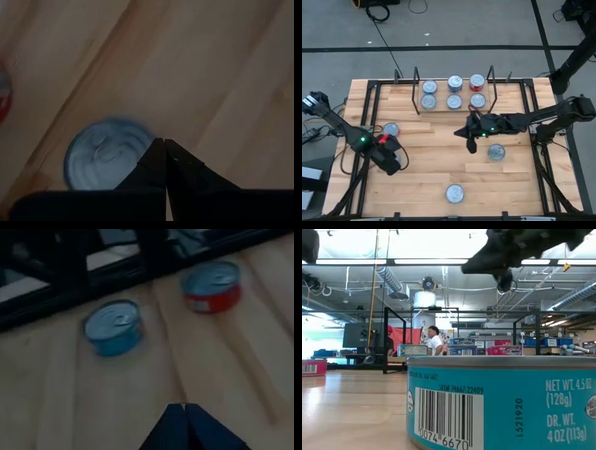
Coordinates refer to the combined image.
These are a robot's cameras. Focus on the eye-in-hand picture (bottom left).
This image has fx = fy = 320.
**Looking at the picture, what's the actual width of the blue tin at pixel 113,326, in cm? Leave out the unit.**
7.6

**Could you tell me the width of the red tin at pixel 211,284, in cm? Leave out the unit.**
8.1

